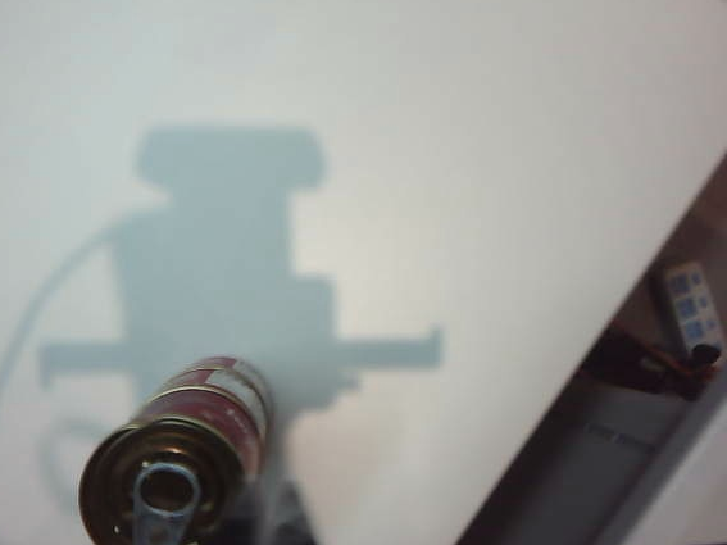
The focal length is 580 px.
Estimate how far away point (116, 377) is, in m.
0.291
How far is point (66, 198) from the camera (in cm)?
28.6
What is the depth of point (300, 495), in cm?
29.6
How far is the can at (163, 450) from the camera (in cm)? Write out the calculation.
Real size ~ 4.3 cm
Endpoints: (125, 424), (234, 499)
Size in pixels = sqrt((234 - 125)**2 + (499 - 424)**2) = 132 px
Distance = focal length * real size / size in pixels = 580 * 4.3 / 132 = 18.9 cm
